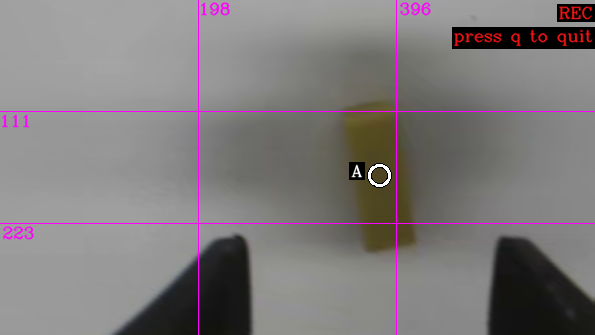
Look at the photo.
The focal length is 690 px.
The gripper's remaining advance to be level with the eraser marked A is five centimetres.
